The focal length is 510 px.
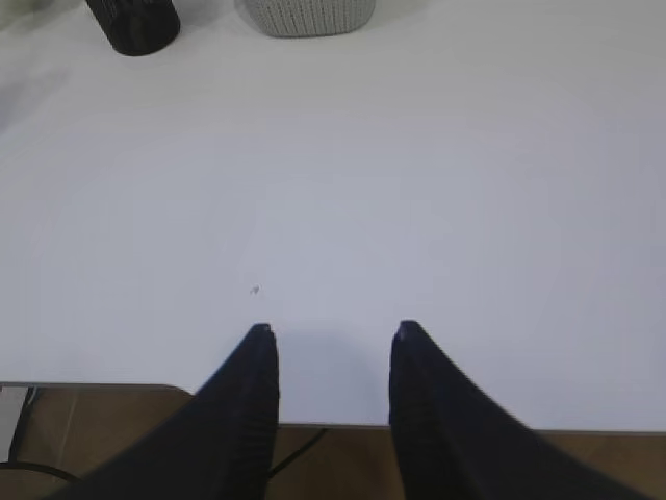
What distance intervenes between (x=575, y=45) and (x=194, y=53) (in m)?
0.38

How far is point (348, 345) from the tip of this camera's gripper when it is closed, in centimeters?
25.4

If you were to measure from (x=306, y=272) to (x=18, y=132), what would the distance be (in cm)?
33.8

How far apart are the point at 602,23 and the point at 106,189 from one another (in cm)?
49.5

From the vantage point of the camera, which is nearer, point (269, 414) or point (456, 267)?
point (269, 414)

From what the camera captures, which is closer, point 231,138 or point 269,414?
point 269,414

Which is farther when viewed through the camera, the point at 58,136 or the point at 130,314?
the point at 58,136

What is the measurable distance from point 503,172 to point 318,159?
0.518 ft

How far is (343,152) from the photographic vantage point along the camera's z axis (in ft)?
1.50

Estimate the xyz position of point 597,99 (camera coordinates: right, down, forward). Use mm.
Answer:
(232, -116, 456)

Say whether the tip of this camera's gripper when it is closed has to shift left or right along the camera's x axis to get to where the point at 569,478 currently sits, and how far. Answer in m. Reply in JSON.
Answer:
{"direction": "right", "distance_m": 0.030}

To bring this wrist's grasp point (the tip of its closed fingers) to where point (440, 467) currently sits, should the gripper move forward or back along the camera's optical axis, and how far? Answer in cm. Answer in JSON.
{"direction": "back", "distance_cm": 4.6}

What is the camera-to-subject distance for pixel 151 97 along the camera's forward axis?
518mm

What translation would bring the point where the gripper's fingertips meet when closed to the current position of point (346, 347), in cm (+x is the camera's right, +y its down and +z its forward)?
(0.9, 5.9, 24.7)

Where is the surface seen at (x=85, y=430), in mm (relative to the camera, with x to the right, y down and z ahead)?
(-487, 392, 1007)

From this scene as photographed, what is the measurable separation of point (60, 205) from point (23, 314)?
0.10 m

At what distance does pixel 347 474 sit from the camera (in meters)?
0.93

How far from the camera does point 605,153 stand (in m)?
0.43

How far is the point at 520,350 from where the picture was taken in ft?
1.16

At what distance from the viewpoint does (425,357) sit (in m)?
0.10

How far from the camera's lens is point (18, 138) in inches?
19.96

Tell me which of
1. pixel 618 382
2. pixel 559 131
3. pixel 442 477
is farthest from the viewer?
pixel 559 131

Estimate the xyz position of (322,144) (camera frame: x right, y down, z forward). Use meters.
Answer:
(-0.012, -0.078, 0.464)

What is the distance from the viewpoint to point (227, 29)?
55.8 cm

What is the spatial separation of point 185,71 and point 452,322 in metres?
0.37

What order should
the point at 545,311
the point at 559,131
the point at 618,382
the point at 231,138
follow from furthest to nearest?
1. the point at 231,138
2. the point at 559,131
3. the point at 545,311
4. the point at 618,382

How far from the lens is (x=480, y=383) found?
0.35m
